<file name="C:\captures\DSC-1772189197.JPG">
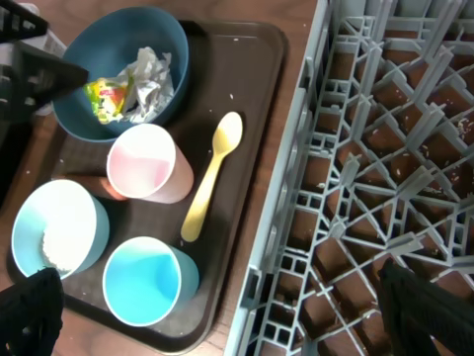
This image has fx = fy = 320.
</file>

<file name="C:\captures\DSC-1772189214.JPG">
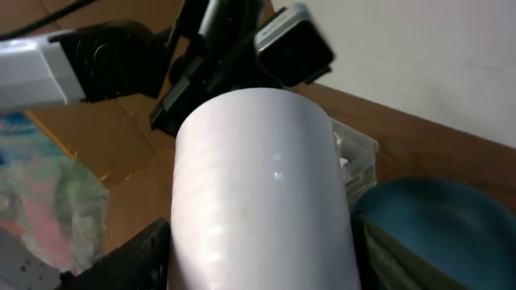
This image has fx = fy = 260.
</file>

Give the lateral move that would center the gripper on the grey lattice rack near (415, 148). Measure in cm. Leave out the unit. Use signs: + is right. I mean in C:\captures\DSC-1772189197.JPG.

19.6

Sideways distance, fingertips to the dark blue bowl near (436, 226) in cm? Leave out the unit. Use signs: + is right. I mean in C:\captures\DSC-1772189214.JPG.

26.7

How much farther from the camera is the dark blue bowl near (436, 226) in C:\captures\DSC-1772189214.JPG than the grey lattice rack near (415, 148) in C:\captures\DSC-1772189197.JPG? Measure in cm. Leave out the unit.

7.2

